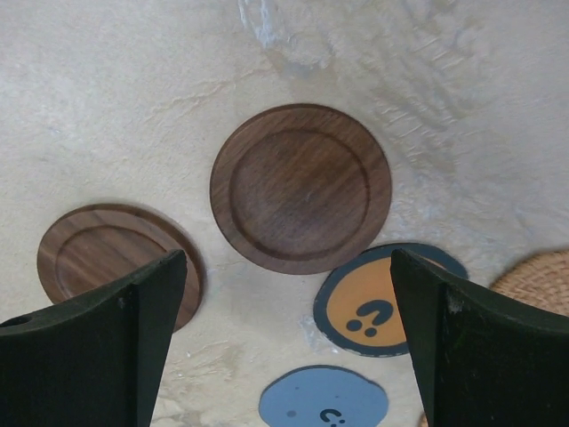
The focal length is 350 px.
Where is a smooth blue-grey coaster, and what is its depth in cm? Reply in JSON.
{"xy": [324, 399], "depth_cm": 24.2}
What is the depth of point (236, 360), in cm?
22.8
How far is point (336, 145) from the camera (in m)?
0.163
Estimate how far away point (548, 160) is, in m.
0.173
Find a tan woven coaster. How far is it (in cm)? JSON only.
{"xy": [538, 280], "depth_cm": 19.9}
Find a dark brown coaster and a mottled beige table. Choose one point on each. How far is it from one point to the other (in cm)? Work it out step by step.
Dark brown coaster: at (300, 189), depth ≈ 17.3 cm
Mottled beige table: at (133, 89), depth ≈ 15.6 cm
Difference in the image plane ≈ 8.7 cm
Depth difference = 17.3 - 15.6 = 1.7 cm
Straight-line distance = sqrt(difference in the image plane^2 + depth difference^2) = sqrt(8.7^2 + 1.7^2) = 8.9 cm
